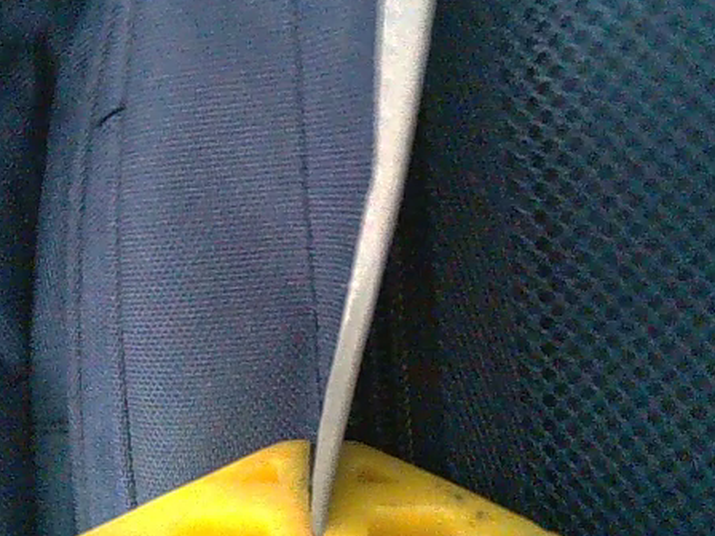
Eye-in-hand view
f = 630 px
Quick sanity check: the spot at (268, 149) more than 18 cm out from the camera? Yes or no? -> no
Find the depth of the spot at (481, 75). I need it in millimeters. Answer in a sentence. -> The estimated depth of the spot at (481, 75) from the camera is 74 mm.
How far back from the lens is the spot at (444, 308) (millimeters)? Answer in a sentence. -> Along the camera's viewing axis, the spot at (444, 308) is 81 mm out.
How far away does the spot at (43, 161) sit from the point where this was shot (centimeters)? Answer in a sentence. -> In this image, the depth of the spot at (43, 161) is roughly 12.3 cm.
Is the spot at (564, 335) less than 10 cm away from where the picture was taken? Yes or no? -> yes
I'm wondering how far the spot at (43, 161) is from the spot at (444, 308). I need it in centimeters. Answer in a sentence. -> The direct distance between the spot at (444, 308) and the spot at (43, 161) works out to 9.0 cm.
